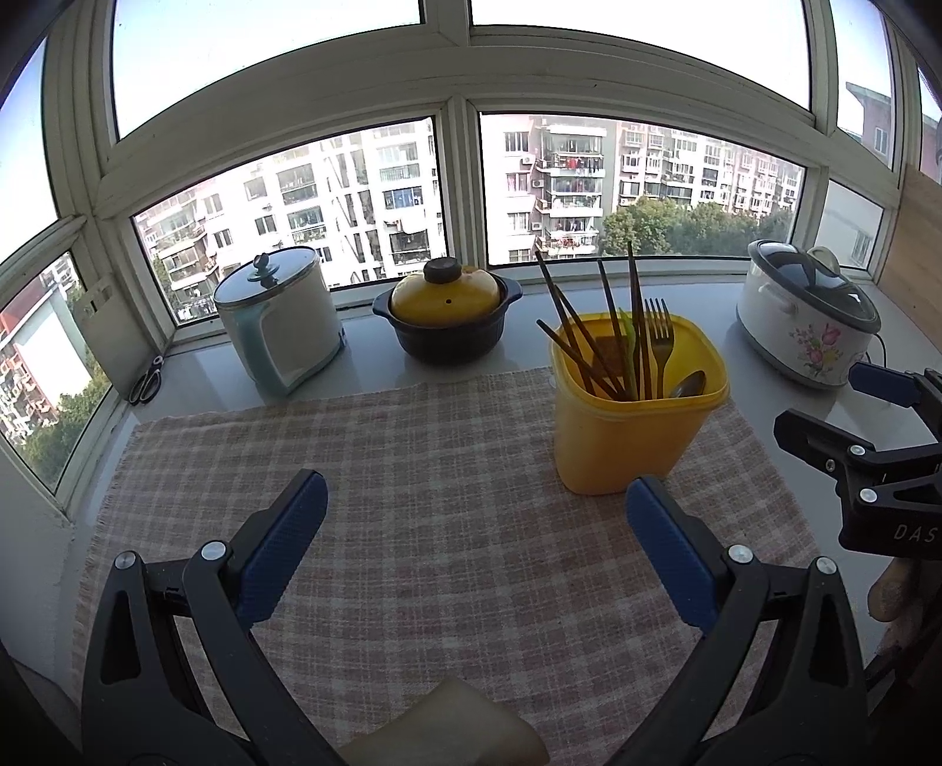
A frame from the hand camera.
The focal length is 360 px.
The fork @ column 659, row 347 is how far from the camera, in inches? About 11.8 in
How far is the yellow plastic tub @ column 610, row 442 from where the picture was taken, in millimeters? About 254 mm
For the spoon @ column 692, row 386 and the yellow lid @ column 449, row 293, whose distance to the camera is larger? The yellow lid
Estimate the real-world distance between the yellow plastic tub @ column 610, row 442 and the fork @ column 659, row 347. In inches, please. About 4.3 in
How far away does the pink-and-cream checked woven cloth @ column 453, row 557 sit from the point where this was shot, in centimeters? About 29.0 cm
